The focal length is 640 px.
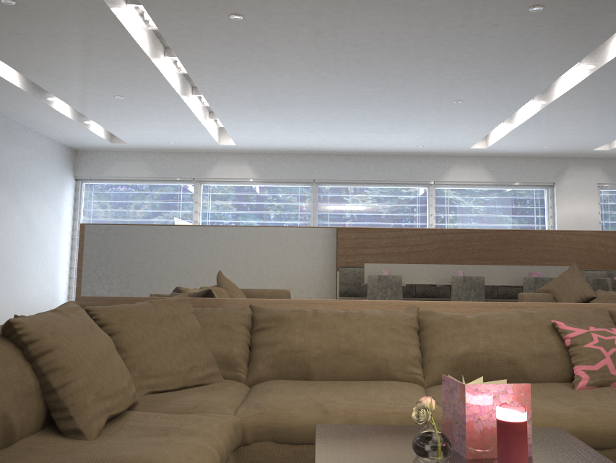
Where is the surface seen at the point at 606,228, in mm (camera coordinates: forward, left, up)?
(9441, -4433, 49)

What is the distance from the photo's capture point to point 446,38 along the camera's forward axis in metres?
4.57

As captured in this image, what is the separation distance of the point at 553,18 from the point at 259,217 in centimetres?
600

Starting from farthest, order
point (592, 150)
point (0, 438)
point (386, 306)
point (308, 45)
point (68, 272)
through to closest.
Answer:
point (68, 272)
point (592, 150)
point (308, 45)
point (386, 306)
point (0, 438)

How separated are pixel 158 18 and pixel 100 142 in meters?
4.86

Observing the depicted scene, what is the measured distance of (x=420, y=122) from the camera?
23.9ft

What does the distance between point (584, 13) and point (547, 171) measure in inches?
220

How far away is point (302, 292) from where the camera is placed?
286 centimetres

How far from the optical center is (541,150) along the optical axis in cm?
882

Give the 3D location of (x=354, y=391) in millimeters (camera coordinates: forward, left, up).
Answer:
(2287, -165, -556)

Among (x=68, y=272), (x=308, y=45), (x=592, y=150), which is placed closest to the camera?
(x=308, y=45)

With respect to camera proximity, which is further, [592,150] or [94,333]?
[592,150]

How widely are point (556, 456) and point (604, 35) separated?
12.7 feet

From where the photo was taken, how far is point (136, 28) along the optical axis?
187 inches

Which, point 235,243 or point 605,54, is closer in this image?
point 235,243

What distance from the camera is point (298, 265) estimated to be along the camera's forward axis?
286cm

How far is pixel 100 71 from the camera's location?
5521 millimetres

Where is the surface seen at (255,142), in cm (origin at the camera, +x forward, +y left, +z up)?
(860, 71, 121)

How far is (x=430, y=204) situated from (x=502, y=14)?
5440mm

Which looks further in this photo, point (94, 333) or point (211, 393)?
point (211, 393)

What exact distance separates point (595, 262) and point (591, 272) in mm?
50

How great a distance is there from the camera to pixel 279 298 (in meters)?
2.86

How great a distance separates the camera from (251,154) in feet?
30.9
